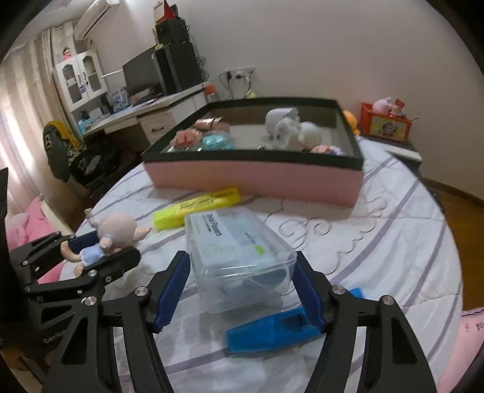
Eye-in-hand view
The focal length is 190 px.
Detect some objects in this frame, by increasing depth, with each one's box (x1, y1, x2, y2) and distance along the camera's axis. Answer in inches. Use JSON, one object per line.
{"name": "blue highlighter", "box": [226, 287, 363, 353], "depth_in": 3.9}
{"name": "small doll figurine", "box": [60, 209, 152, 277], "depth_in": 4.9}
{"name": "pink open box", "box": [142, 98, 363, 206], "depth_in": 6.7}
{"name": "yellow highlighter", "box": [154, 187, 241, 231], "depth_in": 7.7}
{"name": "small doll figurine", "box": [311, 145, 344, 155], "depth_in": 8.2}
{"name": "small doll figurine", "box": [170, 129, 202, 148], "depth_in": 8.7}
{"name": "teal toy", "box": [200, 132, 235, 151], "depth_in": 10.4}
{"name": "black speaker", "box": [152, 41, 203, 95], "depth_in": 35.1}
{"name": "black computer monitor", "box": [123, 47, 161, 96], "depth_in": 44.4}

